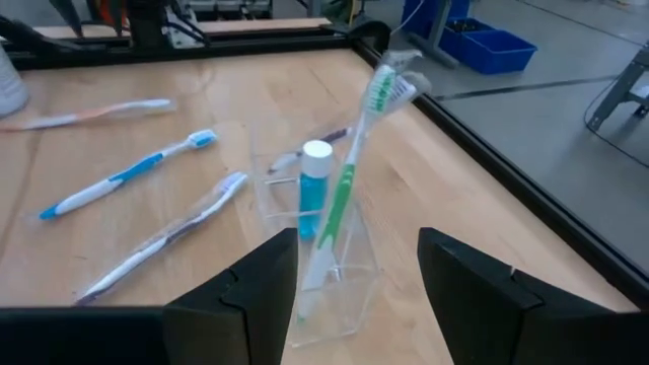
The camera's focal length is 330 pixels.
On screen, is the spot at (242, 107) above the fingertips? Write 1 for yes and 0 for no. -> 1.
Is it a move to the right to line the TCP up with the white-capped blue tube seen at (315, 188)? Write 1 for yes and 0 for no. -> 0
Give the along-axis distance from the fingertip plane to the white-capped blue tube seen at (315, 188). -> 13.9cm along the approach axis.
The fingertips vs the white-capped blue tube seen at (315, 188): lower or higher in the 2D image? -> In the 2D image, the fingertips appear lower than the white-capped blue tube seen at (315, 188).
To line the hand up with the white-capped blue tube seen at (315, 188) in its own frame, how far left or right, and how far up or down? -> Move the gripper 1.9cm to the left and 3.6cm down.
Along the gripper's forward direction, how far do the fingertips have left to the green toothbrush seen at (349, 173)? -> Something like 10.5cm.
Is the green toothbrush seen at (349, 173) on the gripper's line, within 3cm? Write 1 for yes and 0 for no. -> 1
